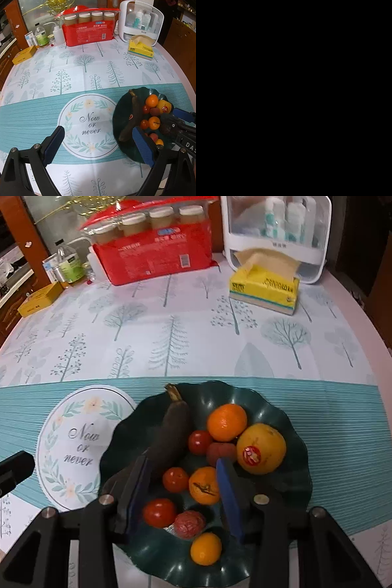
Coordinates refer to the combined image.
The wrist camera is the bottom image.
- width (the tomato near 175,478): 1.1 in.
- depth order the blackened banana near 172,433 vs the mandarin near 204,486 - farther: The blackened banana.
